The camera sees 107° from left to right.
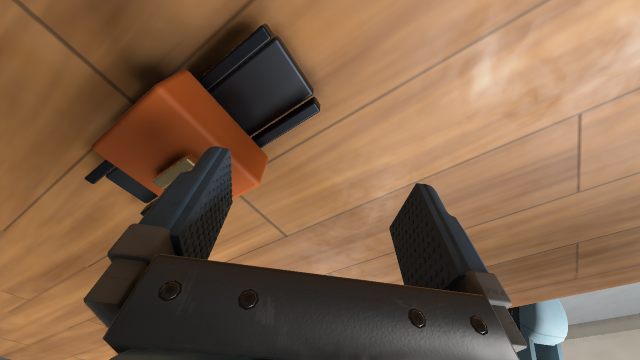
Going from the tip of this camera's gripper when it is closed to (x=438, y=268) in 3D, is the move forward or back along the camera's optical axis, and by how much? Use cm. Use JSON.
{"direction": "back", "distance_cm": 3.6}

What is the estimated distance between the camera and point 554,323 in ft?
2.411

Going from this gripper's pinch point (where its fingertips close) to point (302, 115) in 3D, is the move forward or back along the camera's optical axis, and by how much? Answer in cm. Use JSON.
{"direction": "forward", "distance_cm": 6.0}

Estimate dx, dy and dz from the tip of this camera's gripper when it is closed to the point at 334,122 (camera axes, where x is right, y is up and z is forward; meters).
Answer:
(0.014, 0.061, 0.092)

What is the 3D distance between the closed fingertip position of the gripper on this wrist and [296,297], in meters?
0.075

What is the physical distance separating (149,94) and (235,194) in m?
0.085

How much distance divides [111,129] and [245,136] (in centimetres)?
8.4

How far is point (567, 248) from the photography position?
33.3 centimetres

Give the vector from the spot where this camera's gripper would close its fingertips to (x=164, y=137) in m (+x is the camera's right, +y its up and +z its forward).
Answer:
(-0.103, 0.035, 0.026)

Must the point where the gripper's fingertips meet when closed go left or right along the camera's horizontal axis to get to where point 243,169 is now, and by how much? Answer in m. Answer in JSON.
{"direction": "left", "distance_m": 0.056}

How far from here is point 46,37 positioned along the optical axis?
18.4 cm

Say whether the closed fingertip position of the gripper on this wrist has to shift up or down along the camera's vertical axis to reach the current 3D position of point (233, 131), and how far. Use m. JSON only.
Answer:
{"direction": "up", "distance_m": 0.044}

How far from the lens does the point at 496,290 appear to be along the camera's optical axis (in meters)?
0.080

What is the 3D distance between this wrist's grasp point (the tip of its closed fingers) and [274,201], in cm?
16.8

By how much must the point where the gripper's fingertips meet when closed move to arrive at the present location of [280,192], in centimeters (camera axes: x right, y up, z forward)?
(-4.6, -0.7, 14.8)

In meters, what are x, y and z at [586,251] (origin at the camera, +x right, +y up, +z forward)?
(0.377, -0.101, 0.337)

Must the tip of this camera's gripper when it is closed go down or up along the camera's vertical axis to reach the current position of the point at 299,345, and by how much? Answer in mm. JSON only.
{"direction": "down", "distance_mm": 29}

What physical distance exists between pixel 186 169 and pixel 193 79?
63 millimetres

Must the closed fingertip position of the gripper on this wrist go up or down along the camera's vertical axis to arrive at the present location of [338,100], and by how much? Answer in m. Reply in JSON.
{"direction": "up", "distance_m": 0.077}

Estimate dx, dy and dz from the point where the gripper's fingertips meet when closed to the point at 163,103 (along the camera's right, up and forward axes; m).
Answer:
(-0.094, 0.053, 0.011)
